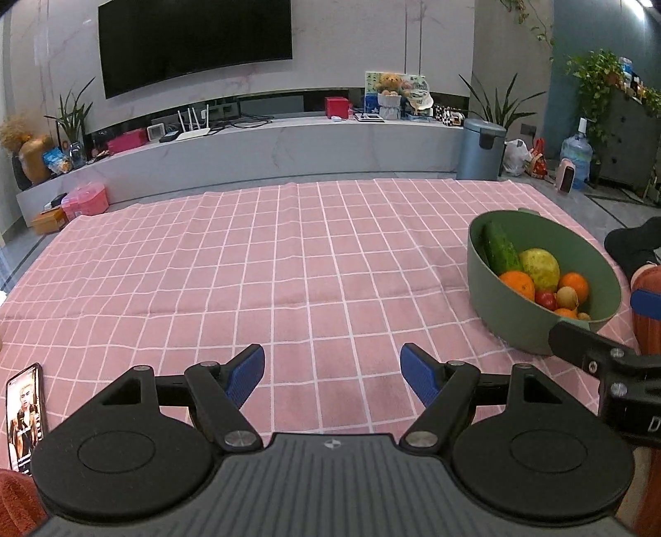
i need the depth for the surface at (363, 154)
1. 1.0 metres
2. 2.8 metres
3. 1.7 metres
3. 1.7 metres
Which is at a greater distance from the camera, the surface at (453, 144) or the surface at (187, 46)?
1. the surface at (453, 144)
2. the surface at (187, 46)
1. the surface at (453, 144)
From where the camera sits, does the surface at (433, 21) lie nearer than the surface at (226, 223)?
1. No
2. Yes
1. No
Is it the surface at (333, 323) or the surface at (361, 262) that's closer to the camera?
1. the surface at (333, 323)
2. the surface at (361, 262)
1. the surface at (333, 323)
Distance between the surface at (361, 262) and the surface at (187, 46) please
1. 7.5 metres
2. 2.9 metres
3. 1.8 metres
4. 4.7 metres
3. 1.8 metres
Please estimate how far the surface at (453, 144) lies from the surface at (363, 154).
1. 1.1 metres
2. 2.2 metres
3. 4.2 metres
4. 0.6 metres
4. 0.6 metres
